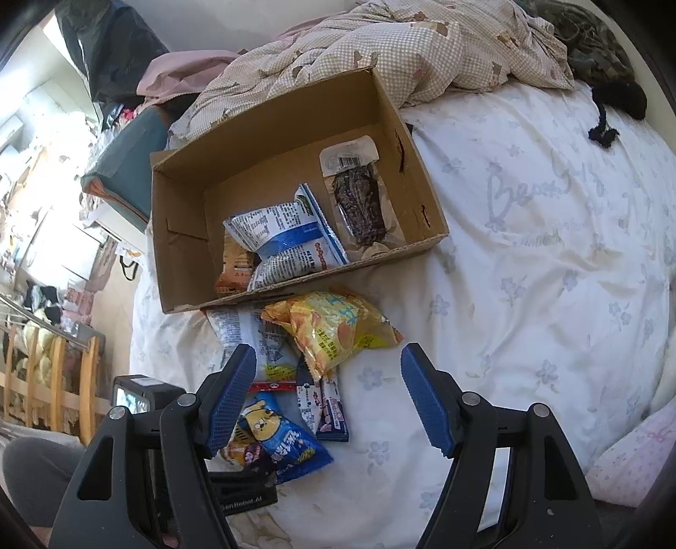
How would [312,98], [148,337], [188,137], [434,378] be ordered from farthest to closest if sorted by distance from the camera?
[188,137] > [148,337] > [312,98] > [434,378]

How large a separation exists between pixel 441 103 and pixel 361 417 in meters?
0.489

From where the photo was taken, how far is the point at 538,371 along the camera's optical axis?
6.32 inches

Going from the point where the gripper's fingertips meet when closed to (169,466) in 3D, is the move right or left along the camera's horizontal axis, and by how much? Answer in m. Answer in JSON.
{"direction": "left", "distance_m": 0.043}

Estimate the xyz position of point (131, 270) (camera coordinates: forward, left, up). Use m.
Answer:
(1.180, 1.122, 0.059)

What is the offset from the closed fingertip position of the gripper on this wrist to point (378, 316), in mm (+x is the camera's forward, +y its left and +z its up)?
(87, -42, 6)

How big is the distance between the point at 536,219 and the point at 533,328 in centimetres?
11.7

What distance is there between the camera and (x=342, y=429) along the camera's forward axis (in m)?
0.198

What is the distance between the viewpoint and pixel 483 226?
236 mm

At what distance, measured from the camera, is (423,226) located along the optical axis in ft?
0.804

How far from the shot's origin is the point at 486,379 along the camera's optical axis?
0.587 ft

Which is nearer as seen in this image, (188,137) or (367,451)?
(367,451)

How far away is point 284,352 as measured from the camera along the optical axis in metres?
0.233

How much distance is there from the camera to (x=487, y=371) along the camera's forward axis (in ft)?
0.594

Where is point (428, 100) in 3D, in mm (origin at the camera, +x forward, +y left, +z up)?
(356, -179, 320)

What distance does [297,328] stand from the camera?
199 millimetres

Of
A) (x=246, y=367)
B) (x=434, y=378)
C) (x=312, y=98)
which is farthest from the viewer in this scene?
(x=312, y=98)

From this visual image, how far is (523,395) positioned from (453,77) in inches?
18.33

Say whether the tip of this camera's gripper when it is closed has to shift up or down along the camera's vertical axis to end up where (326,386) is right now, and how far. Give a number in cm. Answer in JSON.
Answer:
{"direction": "down", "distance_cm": 5.8}

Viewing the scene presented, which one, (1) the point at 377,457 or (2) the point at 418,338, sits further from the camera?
(2) the point at 418,338

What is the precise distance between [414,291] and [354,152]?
177mm

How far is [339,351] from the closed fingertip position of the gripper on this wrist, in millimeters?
55

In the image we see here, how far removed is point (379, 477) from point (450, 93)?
0.584 m

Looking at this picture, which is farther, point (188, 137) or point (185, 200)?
point (188, 137)

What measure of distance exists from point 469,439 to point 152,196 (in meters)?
0.341

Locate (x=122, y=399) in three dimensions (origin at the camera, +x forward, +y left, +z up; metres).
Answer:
(0.142, 0.162, -0.094)

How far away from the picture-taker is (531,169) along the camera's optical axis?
0.758ft
